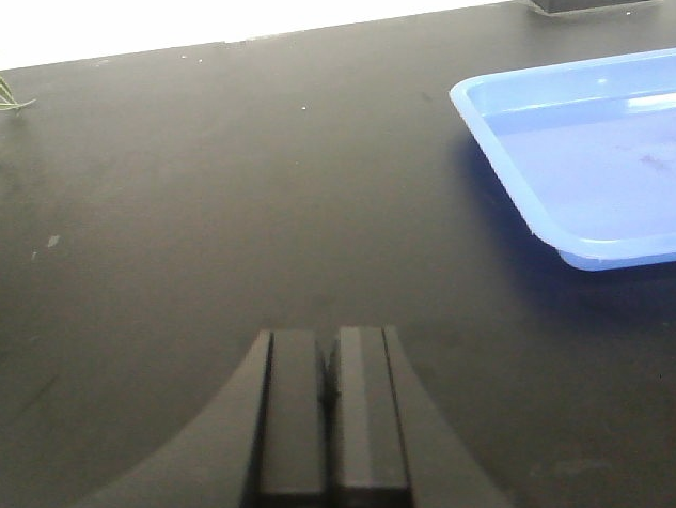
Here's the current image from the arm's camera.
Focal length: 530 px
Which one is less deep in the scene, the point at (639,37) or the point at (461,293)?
the point at (461,293)
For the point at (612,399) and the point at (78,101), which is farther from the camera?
the point at (78,101)
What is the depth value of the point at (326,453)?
about 8.0 cm
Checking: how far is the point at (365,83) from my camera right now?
about 56.1 cm
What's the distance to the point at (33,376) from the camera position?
about 28.0 cm
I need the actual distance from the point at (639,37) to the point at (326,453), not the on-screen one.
about 65.8 cm
